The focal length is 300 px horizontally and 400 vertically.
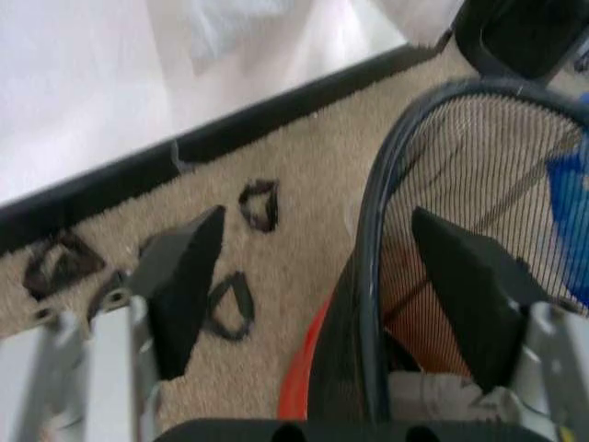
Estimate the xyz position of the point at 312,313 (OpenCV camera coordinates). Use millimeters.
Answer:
(23, 84, 372)

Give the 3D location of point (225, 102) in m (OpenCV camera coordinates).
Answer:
(-0.082, -0.109, 0.363)

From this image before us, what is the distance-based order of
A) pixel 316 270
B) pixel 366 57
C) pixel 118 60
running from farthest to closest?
1. pixel 366 57
2. pixel 316 270
3. pixel 118 60

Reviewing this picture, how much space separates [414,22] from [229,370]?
0.316 m

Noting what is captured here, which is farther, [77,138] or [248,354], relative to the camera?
[248,354]

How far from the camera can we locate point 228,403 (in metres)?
0.305

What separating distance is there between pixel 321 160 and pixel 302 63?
11.1 cm

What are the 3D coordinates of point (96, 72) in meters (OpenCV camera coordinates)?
(-0.163, -0.093, 0.244)

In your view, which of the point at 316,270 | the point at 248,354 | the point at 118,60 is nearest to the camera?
the point at 118,60

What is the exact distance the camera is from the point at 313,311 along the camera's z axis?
0.373m

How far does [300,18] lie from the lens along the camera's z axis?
0.352 metres

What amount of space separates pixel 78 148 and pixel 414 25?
32.4 cm

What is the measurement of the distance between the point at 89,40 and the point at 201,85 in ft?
0.362

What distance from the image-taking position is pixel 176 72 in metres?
0.291

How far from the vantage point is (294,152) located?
0.456 metres

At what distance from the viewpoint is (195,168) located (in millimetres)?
391

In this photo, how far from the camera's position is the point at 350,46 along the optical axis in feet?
1.484

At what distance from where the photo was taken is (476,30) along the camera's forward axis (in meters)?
0.685

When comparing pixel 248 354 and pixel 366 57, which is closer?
pixel 248 354

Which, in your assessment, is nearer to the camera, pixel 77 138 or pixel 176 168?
pixel 77 138

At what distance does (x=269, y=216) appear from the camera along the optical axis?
1.323 feet

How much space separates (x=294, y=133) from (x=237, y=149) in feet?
0.310
